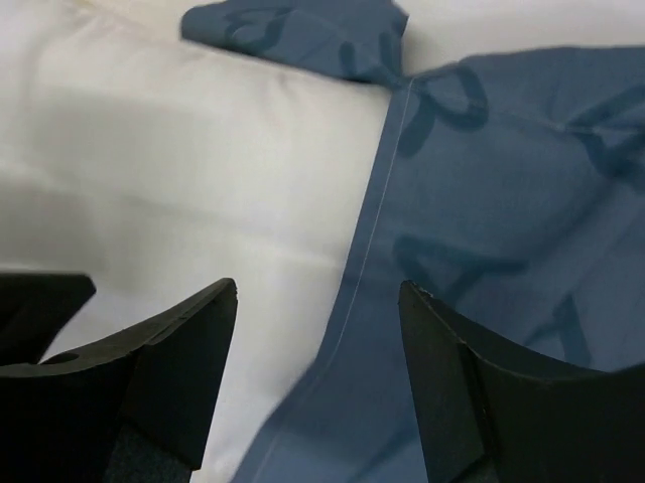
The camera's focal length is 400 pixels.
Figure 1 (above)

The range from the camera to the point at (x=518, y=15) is 272 mm.
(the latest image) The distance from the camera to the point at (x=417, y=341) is 114 mm.
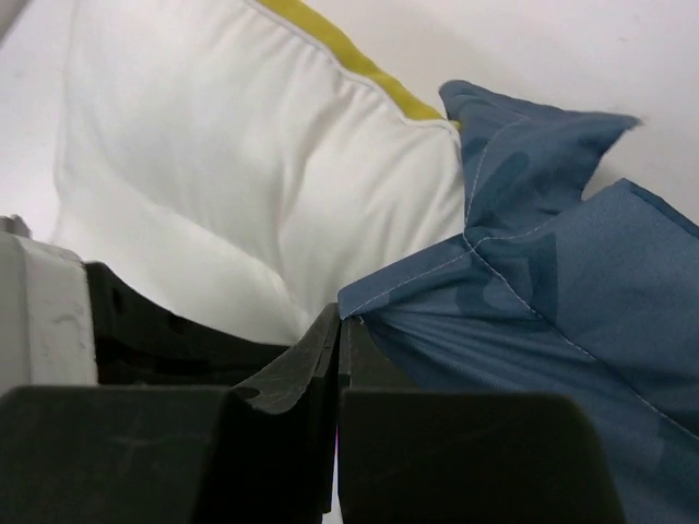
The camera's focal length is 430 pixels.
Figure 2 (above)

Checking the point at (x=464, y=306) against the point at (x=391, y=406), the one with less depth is the point at (x=391, y=406).
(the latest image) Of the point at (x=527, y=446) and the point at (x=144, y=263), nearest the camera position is the point at (x=527, y=446).
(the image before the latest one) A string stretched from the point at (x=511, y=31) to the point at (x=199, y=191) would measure 238 mm.
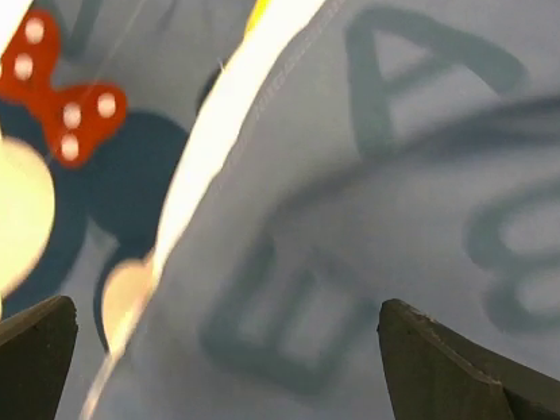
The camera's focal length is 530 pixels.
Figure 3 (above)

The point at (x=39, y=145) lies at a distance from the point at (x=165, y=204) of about 73 mm.
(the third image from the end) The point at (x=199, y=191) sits 218 mm from the camera.
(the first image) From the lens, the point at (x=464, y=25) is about 275 mm away.
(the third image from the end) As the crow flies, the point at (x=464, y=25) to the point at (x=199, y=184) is 213 mm.
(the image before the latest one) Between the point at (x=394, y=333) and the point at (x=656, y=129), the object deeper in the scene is the point at (x=656, y=129).
